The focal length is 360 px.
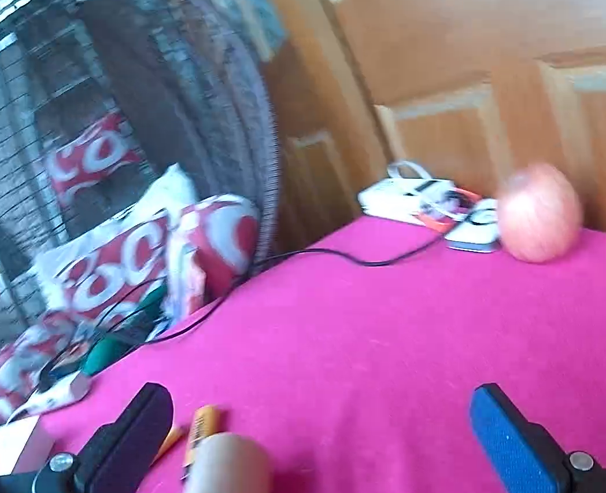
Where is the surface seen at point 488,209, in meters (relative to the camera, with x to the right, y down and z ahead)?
(0.212, -0.046, 0.369)

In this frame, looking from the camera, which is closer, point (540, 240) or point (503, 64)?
point (540, 240)

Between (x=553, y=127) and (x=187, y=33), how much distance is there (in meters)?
0.814

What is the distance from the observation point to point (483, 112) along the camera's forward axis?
357 millimetres

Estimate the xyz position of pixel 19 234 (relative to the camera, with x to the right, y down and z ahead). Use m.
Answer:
(-0.907, -0.064, 0.876)

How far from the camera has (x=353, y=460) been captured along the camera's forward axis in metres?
0.189

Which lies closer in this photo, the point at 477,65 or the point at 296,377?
the point at 296,377

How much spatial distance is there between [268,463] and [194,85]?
999 millimetres

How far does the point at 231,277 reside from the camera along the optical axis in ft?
1.754

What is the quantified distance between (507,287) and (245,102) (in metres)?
0.616

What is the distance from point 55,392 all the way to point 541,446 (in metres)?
0.588

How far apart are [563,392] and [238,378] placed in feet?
0.917

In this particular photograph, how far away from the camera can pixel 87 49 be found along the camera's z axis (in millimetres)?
819

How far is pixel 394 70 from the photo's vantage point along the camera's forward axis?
463 mm

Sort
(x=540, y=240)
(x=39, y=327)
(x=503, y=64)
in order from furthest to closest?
1. (x=39, y=327)
2. (x=503, y=64)
3. (x=540, y=240)

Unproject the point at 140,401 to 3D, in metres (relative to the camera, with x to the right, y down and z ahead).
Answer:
(-0.048, 0.044, 0.089)

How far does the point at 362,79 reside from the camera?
54.5 cm

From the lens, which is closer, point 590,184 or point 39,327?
point 590,184

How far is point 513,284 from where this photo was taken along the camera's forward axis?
0.265 m

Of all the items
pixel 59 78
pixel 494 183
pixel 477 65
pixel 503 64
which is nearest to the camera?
pixel 503 64

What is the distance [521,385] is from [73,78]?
4.068ft

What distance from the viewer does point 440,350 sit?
9.57 inches

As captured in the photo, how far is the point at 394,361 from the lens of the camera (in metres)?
0.255
